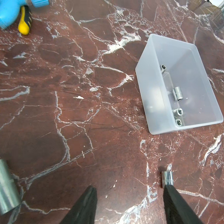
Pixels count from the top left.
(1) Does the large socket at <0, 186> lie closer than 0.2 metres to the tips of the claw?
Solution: yes
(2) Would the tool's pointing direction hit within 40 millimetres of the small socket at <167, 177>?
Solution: no
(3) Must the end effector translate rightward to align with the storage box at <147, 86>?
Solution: yes
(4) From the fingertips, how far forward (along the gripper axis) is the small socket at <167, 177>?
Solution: about 8.0 centimetres
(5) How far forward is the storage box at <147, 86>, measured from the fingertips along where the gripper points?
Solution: about 15.8 centimetres
